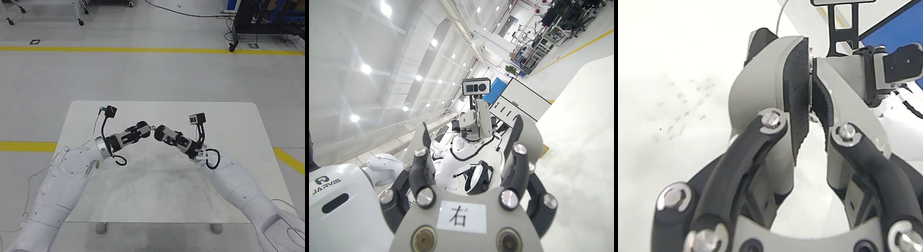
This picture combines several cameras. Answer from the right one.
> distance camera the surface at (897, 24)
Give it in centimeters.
265 centimeters
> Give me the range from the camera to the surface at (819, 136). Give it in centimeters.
57 centimeters
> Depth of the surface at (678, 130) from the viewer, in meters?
0.34 meters
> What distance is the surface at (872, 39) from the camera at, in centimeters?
288 centimeters
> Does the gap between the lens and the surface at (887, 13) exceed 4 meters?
no
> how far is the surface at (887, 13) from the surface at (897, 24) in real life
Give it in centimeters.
16 centimeters
